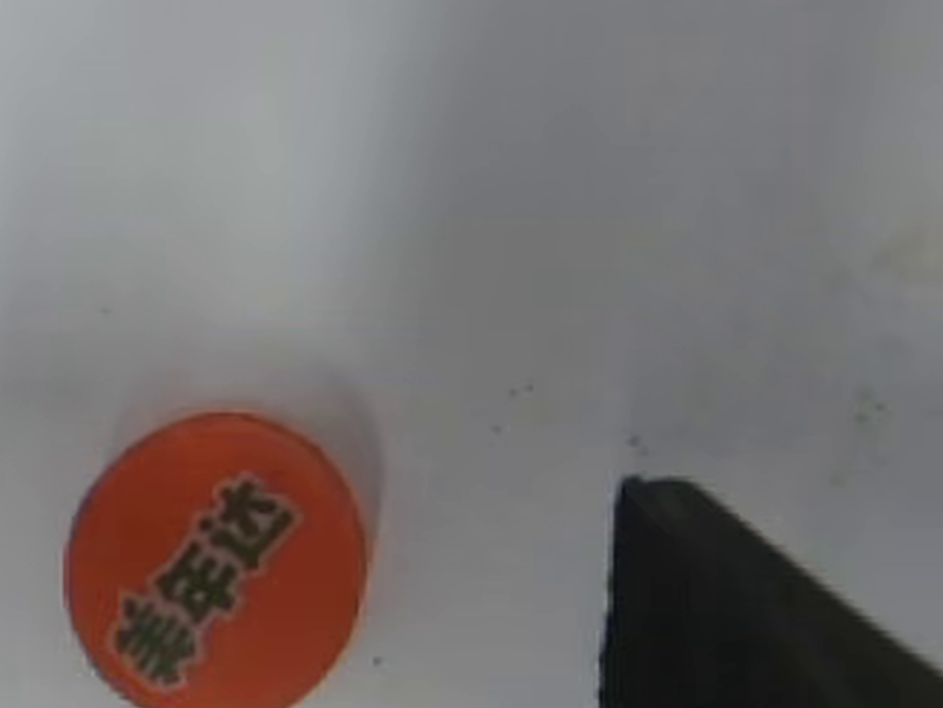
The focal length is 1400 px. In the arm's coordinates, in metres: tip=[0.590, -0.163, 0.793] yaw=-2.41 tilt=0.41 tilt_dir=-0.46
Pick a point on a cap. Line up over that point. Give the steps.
Cap: at (216, 566)
Spot straight below the gripper: (277, 547)
Offset right in the image: about -0.006 m
Offset up in the image: about -0.001 m
Image right, in the arm's axes = (cos(yaw), sin(yaw)) = (cos(-2.41), sin(-2.41)) = (-0.744, -0.668)
Image up, in the arm's axes = (-sin(yaw), cos(yaw)) = (0.668, -0.744)
Move = offset right * image right + offset up * image up = -0.006 * (-0.744, -0.668) + (-0.001) * (0.668, -0.744) = (0.004, 0.005) m
New position = tip + move = (0.590, -0.163) + (0.004, 0.005) = (0.594, -0.158) m
Distance to move = sqrt(0.004^2 + 0.005^2) = 0.006 m
Already lined up (within 0.02 m)? 0.006 < 0.02, so yes
